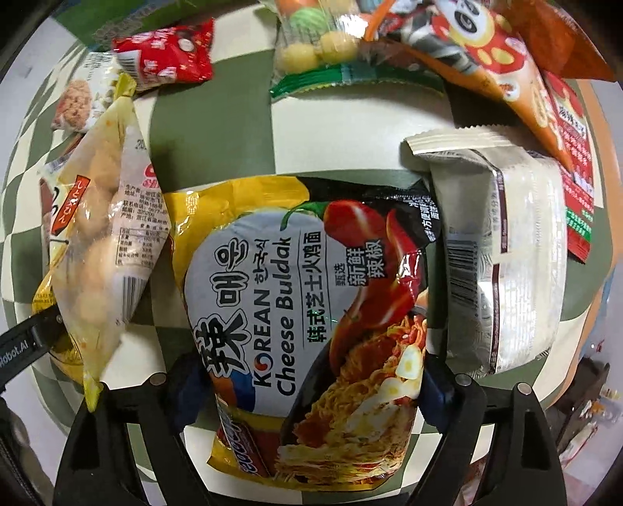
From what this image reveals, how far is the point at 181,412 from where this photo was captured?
0.202ft

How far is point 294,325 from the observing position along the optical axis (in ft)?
0.234

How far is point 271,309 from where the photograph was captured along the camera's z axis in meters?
0.073

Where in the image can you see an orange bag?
(495, 58)

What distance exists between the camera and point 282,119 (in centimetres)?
9.4

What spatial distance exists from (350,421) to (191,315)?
0.066m

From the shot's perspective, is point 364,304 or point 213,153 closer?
point 364,304

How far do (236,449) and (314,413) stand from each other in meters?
0.042

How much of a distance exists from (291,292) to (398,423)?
0.193 ft

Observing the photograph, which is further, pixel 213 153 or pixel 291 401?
pixel 213 153

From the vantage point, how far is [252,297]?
0.244 feet

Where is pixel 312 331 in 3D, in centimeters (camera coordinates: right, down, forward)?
(0.1, 2.1, 7.1)

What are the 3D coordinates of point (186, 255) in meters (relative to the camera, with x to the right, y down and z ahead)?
(-0.046, -0.003, 0.083)

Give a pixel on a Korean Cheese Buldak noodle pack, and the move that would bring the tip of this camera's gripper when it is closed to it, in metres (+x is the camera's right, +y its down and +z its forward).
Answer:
[304,311], offset (-0.003, -0.022, -0.057)

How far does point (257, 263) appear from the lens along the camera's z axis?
7.6 centimetres

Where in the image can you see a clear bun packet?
[104, 241]

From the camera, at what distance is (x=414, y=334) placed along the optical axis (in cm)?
6.7

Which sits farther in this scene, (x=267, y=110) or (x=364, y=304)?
(x=267, y=110)

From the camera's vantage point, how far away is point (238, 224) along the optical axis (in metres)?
0.082
